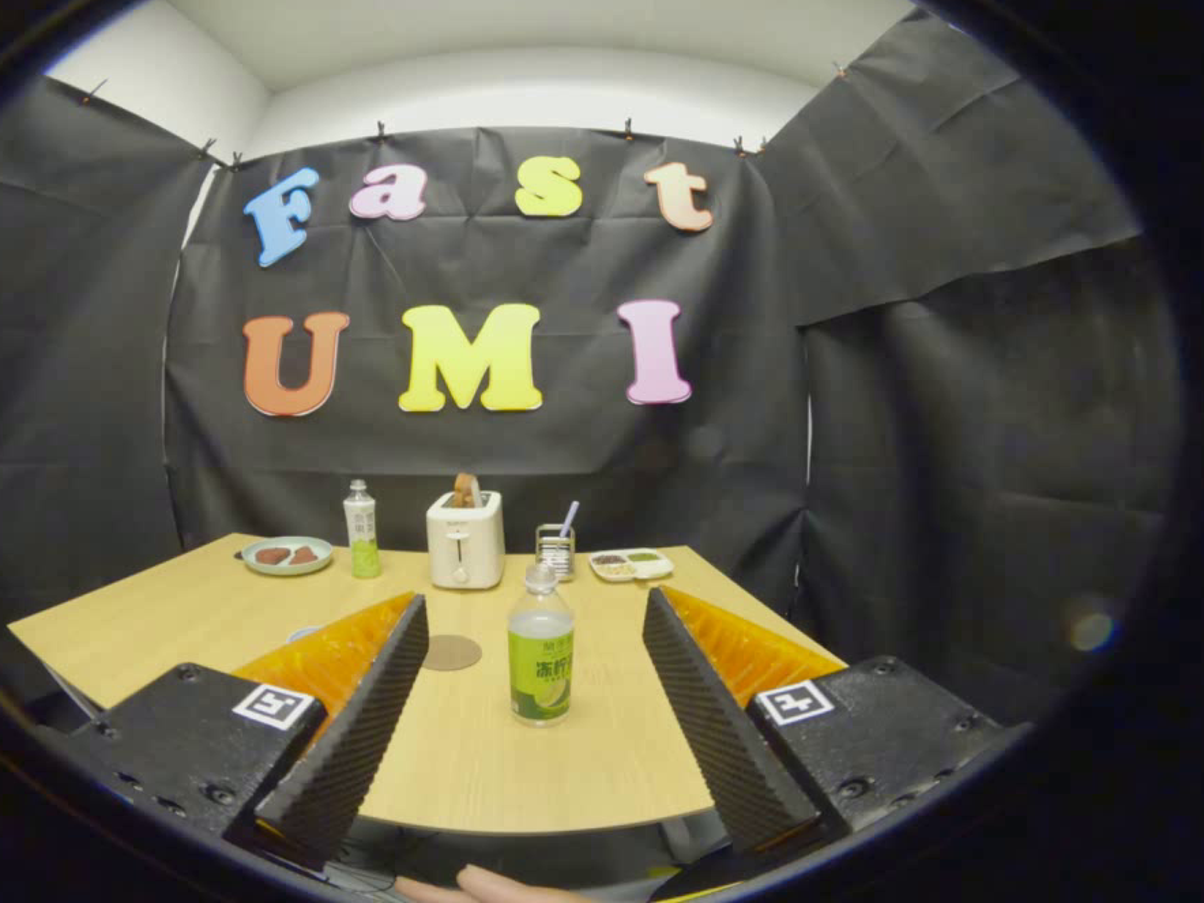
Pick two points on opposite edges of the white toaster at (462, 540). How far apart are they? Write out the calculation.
Physical size ≈ 13.1 cm
Edges: (428, 543), (502, 537)
Size in the image = √((502 - 428)² + (543 - 537)²) = 74 px
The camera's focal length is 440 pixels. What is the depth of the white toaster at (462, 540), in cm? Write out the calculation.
Depth = focal length × physical size / size in the image = 440 × 13.1 / 74 = 77.9 cm
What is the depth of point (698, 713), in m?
0.081
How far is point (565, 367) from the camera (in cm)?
106.1
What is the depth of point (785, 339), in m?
1.054
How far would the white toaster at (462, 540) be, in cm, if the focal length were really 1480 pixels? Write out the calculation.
Depth = focal length × physical size / size in the image = 1480 × 13.1 / 74 = 262.0 cm
